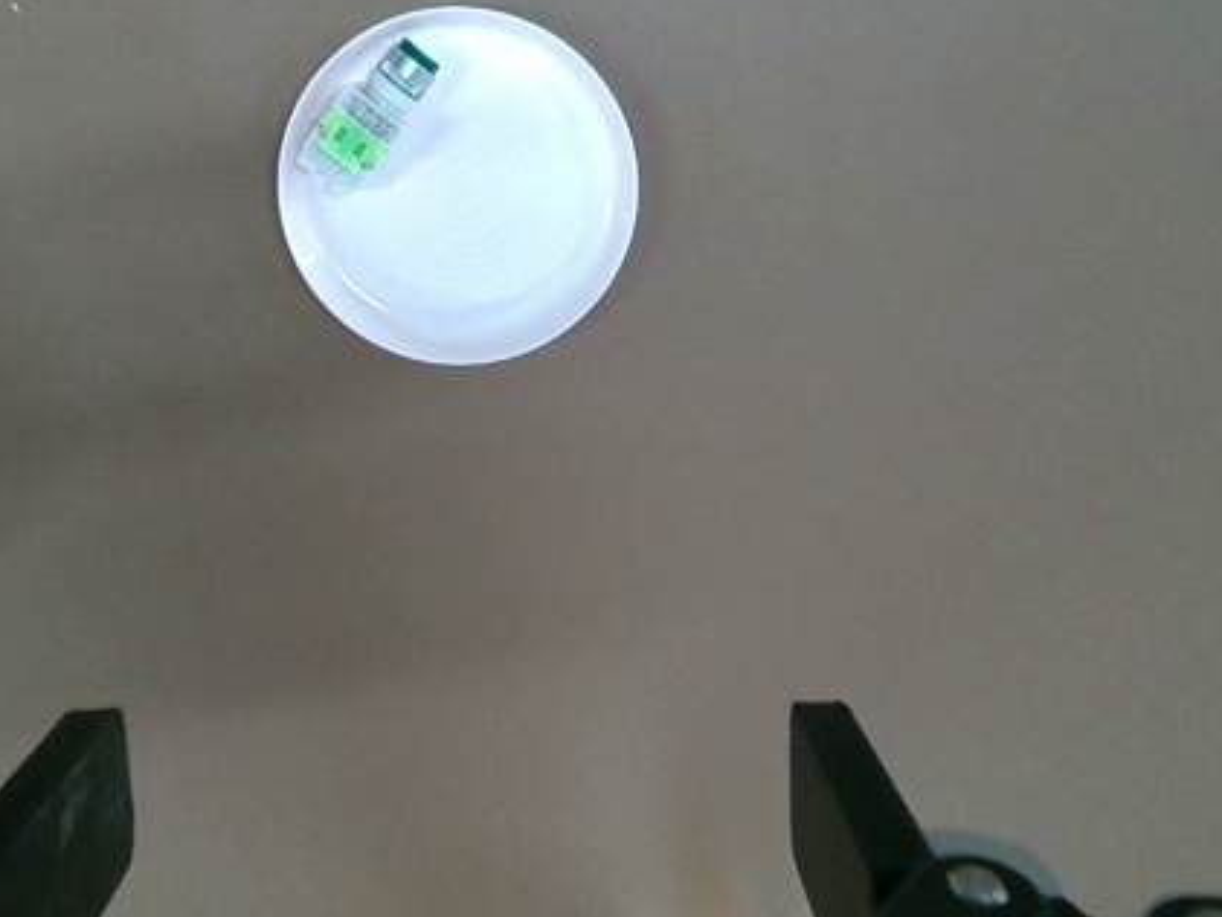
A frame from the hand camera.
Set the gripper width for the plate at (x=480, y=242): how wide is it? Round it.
18 centimetres

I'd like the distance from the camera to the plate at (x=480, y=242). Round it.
60 centimetres

